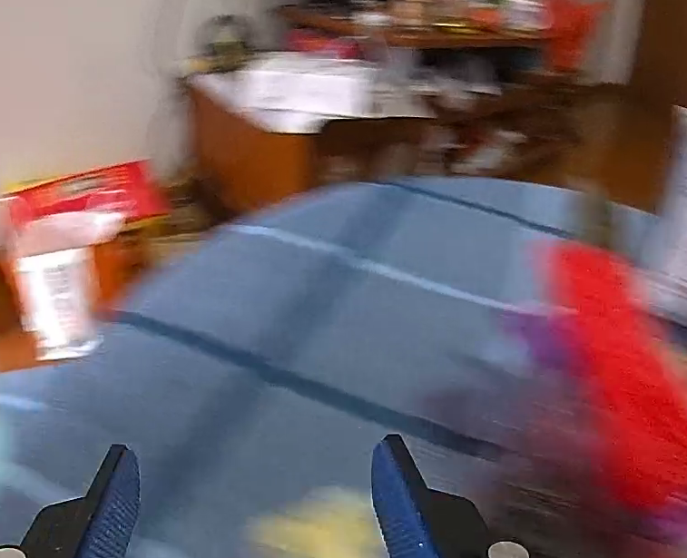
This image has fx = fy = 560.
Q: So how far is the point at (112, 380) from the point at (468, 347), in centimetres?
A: 17.9 centimetres
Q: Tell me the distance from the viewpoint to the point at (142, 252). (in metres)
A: 1.281 metres
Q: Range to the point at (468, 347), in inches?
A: 11.4 inches
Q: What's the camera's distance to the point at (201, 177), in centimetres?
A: 150.1 centimetres
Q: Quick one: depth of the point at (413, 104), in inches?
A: 49.8 inches
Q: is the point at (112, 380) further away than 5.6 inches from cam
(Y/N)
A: Y
